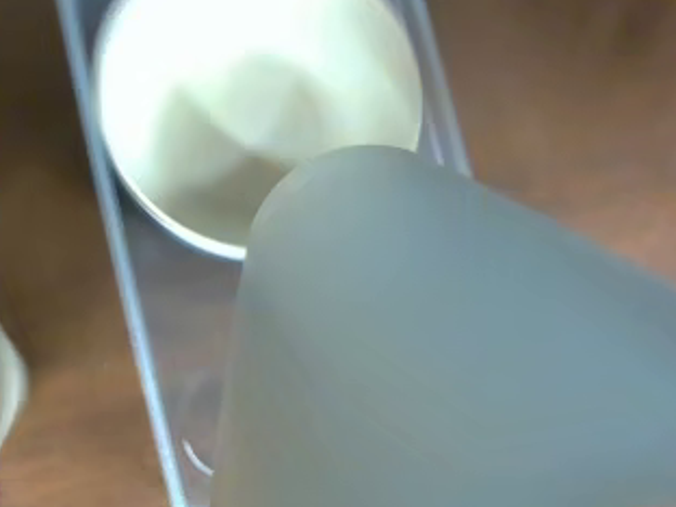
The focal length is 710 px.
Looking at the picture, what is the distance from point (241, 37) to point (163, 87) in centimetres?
6.0

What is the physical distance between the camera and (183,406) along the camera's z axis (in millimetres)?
414

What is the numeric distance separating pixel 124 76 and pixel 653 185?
0.375 metres

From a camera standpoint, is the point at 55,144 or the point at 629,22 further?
the point at 629,22

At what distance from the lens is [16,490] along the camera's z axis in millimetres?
376

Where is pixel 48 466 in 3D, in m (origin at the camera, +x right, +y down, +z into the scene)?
(-0.169, 0.125, 0.384)

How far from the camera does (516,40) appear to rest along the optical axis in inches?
20.70

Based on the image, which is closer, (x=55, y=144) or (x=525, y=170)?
(x=55, y=144)

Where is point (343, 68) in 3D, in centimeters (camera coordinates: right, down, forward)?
(0.1, -10.8, 42.7)

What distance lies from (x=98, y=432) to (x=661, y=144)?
17.14 inches

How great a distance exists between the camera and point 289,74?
44.7 cm

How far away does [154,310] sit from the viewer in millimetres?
418

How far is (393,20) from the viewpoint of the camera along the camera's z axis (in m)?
0.391

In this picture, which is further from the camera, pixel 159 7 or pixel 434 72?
pixel 434 72

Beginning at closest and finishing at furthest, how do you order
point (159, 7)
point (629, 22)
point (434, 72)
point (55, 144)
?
point (159, 7)
point (55, 144)
point (434, 72)
point (629, 22)

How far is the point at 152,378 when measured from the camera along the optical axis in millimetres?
411

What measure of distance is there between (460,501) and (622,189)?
509 mm

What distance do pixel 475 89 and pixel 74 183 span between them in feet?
0.906

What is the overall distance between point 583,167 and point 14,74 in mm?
385

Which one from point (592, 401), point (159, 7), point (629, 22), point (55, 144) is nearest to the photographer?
point (592, 401)

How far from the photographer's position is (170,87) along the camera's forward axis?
1.368ft

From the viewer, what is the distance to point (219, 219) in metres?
0.414

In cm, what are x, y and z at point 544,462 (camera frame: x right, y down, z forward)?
(1.7, 1.8, 6.3)
